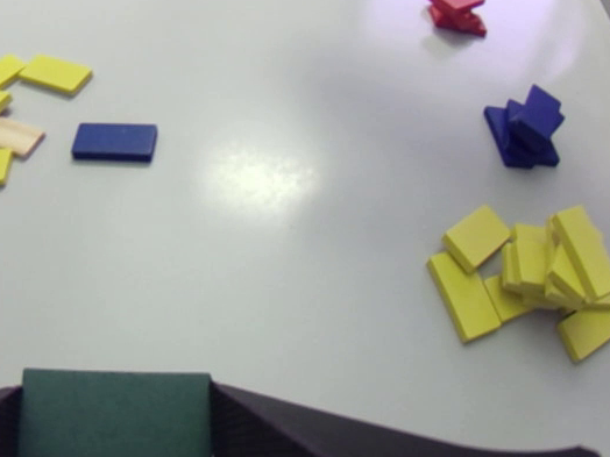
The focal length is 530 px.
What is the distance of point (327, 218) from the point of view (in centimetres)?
25.2

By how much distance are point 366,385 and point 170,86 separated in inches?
7.53

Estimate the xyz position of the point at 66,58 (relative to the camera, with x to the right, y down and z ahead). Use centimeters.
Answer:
(-14.1, -10.9, 29.4)

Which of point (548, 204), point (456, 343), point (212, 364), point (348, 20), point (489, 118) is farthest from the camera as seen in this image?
point (348, 20)

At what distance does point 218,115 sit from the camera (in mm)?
278

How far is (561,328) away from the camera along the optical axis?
237 millimetres

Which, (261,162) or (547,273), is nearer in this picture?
(547,273)

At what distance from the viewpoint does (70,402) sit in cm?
12.4

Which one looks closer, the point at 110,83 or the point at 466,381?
the point at 466,381

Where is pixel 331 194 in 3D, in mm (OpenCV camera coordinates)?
(13, -16, 260)

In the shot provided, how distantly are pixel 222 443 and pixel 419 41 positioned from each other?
0.30 m

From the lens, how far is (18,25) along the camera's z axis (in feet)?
1.02

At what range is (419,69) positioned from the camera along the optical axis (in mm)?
326

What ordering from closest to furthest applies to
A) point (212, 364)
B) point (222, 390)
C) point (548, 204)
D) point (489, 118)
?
point (222, 390) → point (212, 364) → point (548, 204) → point (489, 118)

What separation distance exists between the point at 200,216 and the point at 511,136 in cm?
18.3

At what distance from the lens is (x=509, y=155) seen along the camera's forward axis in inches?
11.36

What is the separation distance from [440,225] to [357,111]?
0.264 feet

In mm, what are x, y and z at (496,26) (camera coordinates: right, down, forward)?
(161, -152, 375)

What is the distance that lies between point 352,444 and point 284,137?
0.697 feet

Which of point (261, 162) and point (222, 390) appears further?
point (261, 162)

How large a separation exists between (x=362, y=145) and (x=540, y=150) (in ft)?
0.34

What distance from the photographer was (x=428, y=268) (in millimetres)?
245

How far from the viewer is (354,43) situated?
33.1 centimetres
